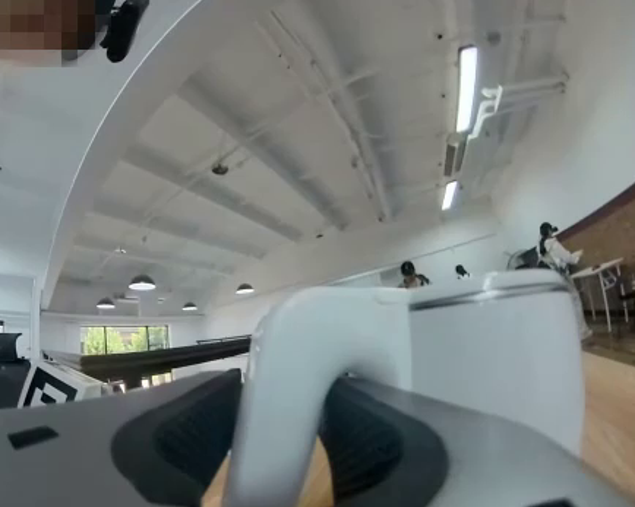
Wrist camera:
[request] Depth to the point at (101, 228), please. No need to be exact.
[reply] 359 centimetres
[request] Of the two, the point at (217, 238) and the point at (141, 284), which is closest to the camera?
[reply] the point at (141, 284)
[request] For this image, determine the depth of the point at (94, 253). No need to be exact.
[reply] 401 centimetres
